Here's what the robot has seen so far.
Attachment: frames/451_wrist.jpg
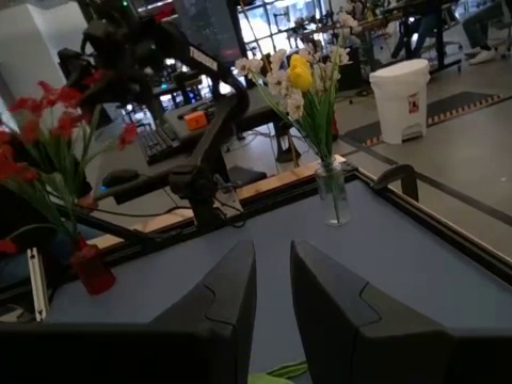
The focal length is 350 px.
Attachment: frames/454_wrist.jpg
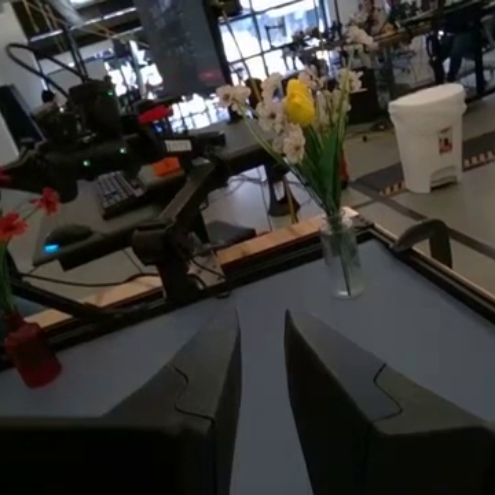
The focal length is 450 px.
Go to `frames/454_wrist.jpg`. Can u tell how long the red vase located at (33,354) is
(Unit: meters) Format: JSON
{"answer_m": 0.13}
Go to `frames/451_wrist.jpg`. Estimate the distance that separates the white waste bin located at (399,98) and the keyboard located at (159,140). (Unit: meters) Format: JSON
{"answer_m": 2.33}
